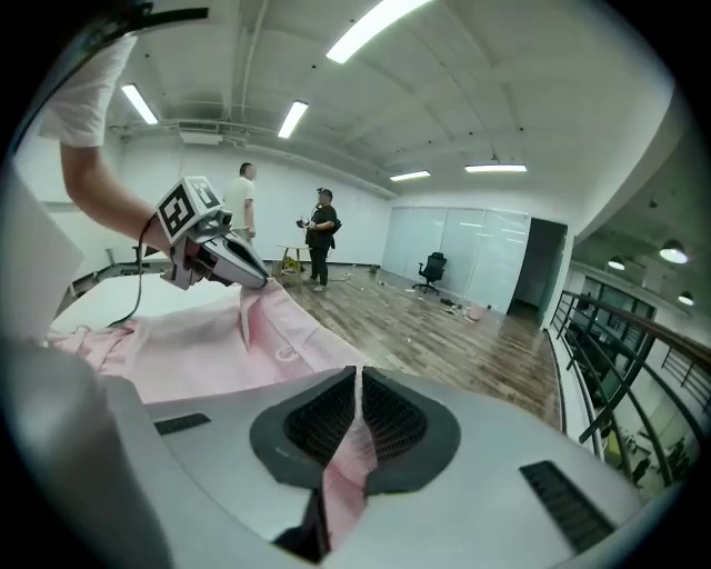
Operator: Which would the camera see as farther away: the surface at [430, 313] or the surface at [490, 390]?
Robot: The surface at [430, 313]
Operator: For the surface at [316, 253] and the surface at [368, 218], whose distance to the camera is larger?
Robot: The surface at [368, 218]
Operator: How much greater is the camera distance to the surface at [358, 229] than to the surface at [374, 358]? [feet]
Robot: About 13.4 feet
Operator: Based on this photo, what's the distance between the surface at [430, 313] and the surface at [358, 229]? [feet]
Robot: About 12.9 feet
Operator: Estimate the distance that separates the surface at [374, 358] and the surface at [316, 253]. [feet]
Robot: About 6.4 feet
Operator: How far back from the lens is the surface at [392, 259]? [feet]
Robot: About 19.8 feet
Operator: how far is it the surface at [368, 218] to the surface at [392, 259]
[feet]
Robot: About 5.6 feet
